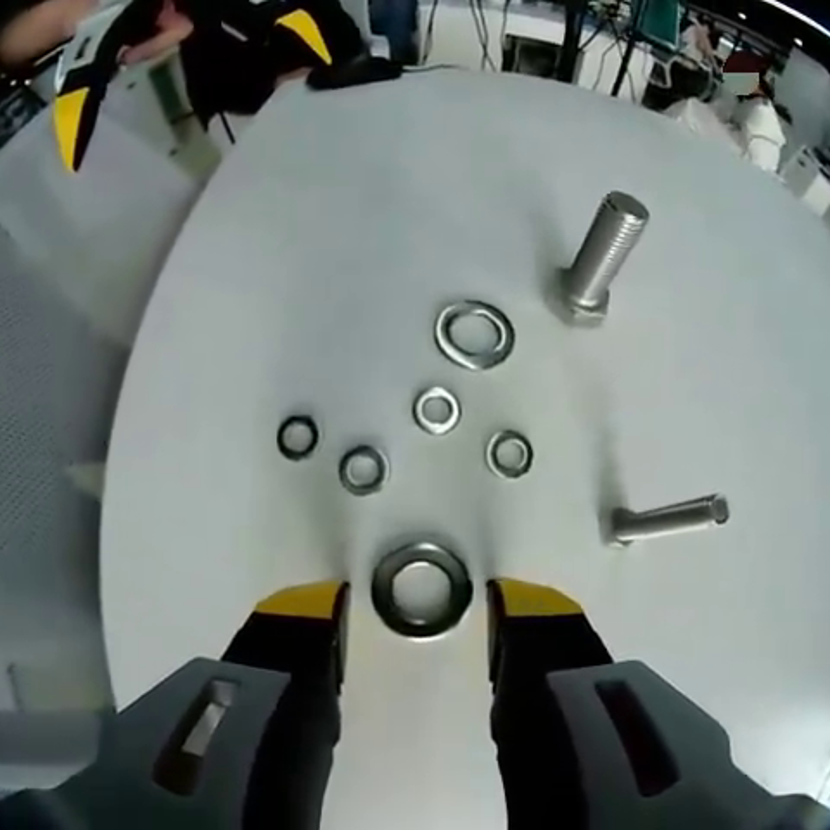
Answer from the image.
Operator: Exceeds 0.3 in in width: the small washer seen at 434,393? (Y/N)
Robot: Y
